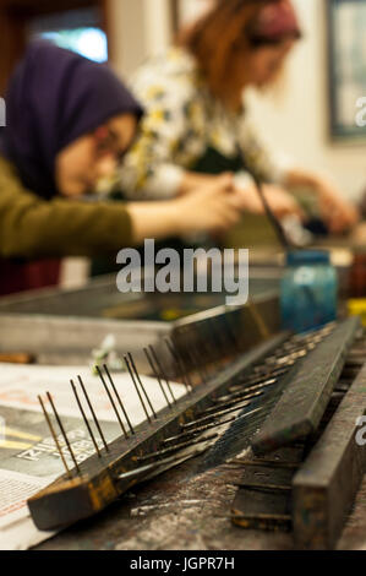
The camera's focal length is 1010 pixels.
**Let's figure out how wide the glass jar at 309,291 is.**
The glass jar at 309,291 is roughly 6.6 cm across.

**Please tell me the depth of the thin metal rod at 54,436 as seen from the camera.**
In camera coordinates, the thin metal rod at 54,436 has a depth of 83.0 cm.

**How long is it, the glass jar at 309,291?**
Tip to tip, the glass jar at 309,291 measures about 9.7 cm.

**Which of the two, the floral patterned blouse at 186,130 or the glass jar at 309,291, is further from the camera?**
As for the floral patterned blouse at 186,130 and the glass jar at 309,291, the farther away is the floral patterned blouse.

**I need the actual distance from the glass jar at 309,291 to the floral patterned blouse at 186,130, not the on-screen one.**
The 3D distance between the glass jar at 309,291 and the floral patterned blouse at 186,130 comes to 65.9 cm.

